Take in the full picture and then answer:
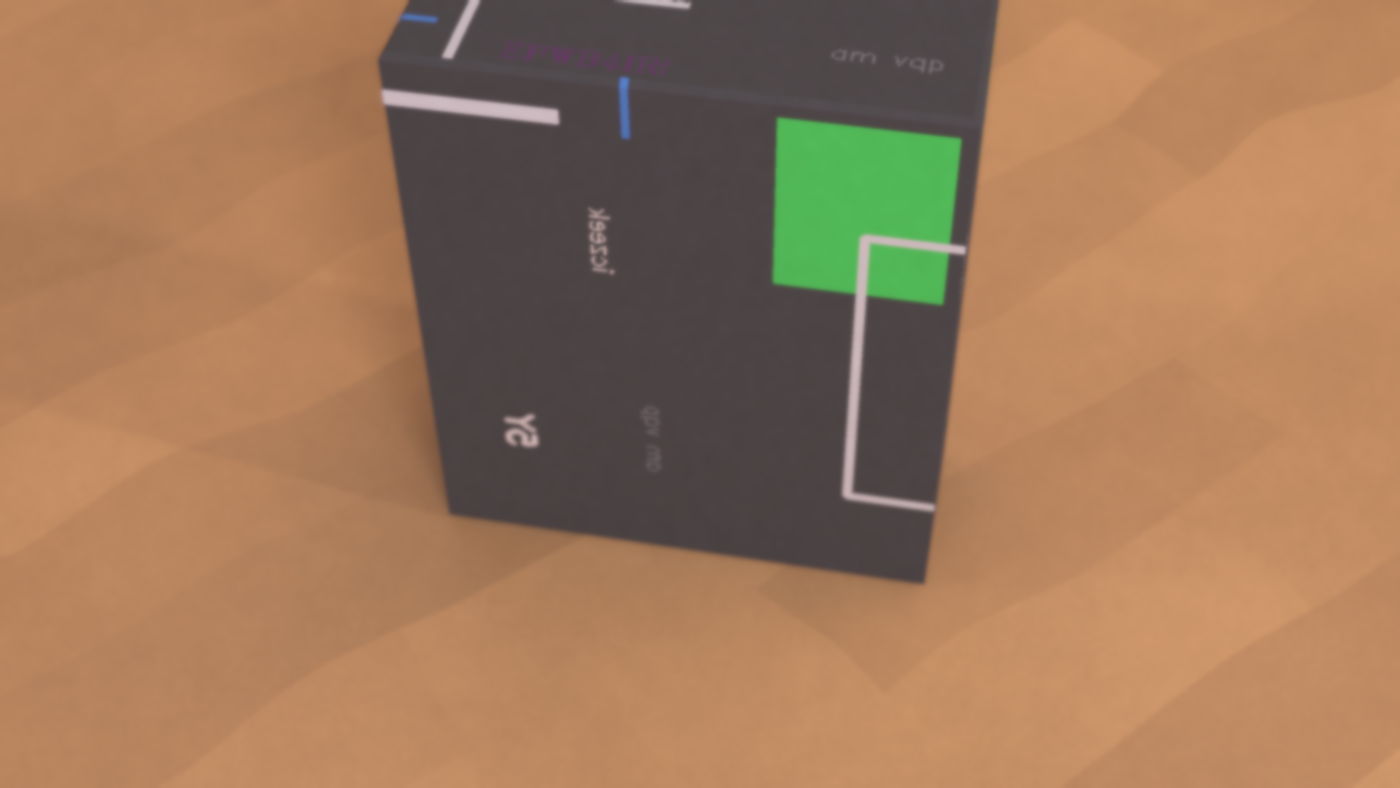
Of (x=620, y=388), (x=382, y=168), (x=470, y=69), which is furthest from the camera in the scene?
(x=382, y=168)

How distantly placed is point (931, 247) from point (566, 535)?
0.255 ft

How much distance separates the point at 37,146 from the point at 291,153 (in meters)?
0.04

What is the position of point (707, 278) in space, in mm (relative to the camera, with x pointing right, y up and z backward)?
(1, 14, -231)

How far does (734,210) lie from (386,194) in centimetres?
11.7

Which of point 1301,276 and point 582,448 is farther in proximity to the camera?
point 1301,276

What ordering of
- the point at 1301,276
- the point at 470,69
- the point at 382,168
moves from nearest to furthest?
the point at 470,69
the point at 1301,276
the point at 382,168

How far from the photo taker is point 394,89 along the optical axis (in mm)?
220

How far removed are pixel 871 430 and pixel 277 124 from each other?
0.472 feet

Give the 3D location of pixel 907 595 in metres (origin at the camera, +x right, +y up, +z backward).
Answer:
(0.029, -0.028, -0.264)

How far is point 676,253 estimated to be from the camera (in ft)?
0.75

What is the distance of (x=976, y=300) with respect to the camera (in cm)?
30.5

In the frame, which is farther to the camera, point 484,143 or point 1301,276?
point 1301,276

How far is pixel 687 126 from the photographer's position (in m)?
0.21

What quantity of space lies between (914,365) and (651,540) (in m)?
0.05

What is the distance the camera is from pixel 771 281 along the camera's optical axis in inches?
9.03

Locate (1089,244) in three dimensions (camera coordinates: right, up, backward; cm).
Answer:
(6.4, 2.4, -31.4)

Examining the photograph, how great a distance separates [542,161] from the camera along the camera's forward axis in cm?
22.3

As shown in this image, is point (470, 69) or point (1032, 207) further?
point (1032, 207)

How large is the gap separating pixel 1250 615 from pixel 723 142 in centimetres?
10.3

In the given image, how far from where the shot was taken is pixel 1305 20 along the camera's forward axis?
0.36 meters

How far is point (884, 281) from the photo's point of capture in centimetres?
22.6

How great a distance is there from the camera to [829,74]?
0.699ft
